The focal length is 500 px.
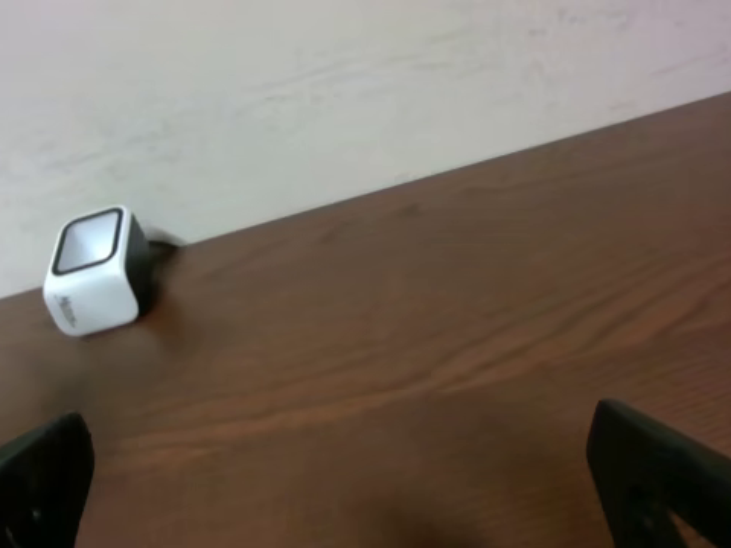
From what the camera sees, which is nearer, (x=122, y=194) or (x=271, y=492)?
(x=271, y=492)

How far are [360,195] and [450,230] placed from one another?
0.520ft

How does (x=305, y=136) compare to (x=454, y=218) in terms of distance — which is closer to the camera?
(x=454, y=218)

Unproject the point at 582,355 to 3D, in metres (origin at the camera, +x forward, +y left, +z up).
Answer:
(0.314, -0.133, -0.050)

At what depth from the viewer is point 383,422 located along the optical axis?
11.97 inches

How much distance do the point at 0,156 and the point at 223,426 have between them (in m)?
0.438

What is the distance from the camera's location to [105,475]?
31.7cm

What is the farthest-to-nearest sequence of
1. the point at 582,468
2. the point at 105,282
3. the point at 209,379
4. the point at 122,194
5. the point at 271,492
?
the point at 122,194
the point at 105,282
the point at 209,379
the point at 271,492
the point at 582,468

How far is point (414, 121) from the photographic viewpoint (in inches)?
22.25

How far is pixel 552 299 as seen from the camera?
14.33 inches

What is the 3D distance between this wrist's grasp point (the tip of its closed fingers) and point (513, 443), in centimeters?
20.6

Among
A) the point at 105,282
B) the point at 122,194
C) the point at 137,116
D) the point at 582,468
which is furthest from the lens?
the point at 122,194

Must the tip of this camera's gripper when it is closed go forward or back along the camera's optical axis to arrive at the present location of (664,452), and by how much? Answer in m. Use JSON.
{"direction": "back", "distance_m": 0.018}

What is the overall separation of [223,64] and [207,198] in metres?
0.153

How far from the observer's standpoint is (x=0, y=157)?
1.721 ft

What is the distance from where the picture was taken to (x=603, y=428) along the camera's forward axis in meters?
0.093

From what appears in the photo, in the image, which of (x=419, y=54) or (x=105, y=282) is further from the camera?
(x=419, y=54)

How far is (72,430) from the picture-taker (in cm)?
8.5

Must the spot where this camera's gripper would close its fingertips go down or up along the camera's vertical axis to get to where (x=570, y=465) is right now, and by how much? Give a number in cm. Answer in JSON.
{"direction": "down", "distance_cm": 6.2}

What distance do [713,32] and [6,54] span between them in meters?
0.753

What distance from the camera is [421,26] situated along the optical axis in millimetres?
518

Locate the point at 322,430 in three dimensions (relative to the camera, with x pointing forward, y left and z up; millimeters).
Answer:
(310, 28, -98)

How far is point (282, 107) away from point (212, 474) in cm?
38.9

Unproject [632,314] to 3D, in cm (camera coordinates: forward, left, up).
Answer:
(33.3, -17.3, -2.6)

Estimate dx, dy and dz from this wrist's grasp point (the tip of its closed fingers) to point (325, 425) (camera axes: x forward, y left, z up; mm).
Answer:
(218, 19, -62)

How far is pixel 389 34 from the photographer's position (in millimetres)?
516

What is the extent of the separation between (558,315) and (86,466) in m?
0.318
